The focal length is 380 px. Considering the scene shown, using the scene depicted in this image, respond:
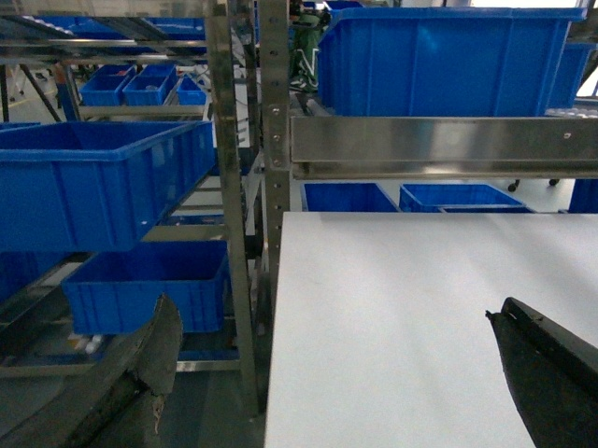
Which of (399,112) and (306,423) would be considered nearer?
(306,423)

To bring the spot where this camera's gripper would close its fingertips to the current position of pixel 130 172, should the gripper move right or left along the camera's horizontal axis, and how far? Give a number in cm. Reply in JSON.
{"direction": "left", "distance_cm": 30.0}

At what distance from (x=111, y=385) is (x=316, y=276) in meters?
0.46

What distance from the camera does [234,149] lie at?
0.71 m

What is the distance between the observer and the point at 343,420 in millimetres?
339

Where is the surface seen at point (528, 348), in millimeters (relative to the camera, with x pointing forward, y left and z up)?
(82, -49, -26)

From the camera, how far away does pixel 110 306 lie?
3.375ft

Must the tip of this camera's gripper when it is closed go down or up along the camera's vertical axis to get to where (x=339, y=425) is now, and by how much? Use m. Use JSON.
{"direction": "down", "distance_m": 0.149}

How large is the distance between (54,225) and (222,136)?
1.026 feet

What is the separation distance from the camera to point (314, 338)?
0.43 meters

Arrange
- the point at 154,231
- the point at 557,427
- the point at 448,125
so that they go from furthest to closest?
the point at 154,231 → the point at 448,125 → the point at 557,427

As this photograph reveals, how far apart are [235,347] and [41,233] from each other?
0.75 meters

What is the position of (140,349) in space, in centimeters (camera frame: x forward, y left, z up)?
(8.4, 3.7, -2.6)

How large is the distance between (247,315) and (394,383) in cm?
59.0

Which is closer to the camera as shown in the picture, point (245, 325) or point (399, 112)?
point (399, 112)

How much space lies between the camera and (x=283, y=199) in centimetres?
79.6

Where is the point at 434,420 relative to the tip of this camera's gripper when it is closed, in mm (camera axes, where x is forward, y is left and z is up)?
(239, -106, -147)

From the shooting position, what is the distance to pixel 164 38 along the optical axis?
0.85m

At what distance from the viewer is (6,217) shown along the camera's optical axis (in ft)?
1.94

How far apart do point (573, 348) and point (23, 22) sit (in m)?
1.02

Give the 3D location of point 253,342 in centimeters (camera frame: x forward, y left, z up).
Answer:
(97.9, 13.9, -28.4)

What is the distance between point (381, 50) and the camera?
552 mm

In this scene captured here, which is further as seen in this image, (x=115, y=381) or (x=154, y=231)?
(x=154, y=231)

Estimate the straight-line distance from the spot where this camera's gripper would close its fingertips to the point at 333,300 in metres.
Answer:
0.39

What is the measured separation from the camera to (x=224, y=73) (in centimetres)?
64.3

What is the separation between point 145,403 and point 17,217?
661mm

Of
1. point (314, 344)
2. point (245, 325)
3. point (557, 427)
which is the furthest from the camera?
point (245, 325)
